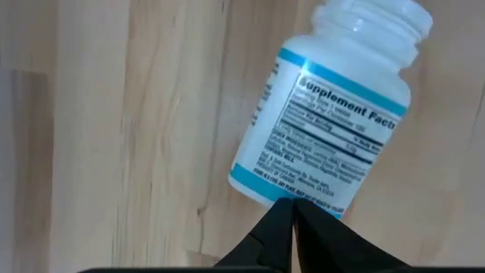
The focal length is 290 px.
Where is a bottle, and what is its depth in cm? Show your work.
Pixel: (332, 109)
Edges: (272, 73), (397, 126)
Apparent size = sqrt((397 - 272)^2 + (126 - 73)^2) = 136 px
Real size: about 4.6 cm
Depth = focal length * real size / apparent size = 290 * 4.6 / 136 = 9.8 cm
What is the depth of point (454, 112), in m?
0.13
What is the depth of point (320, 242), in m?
0.07
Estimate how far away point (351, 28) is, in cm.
9.4
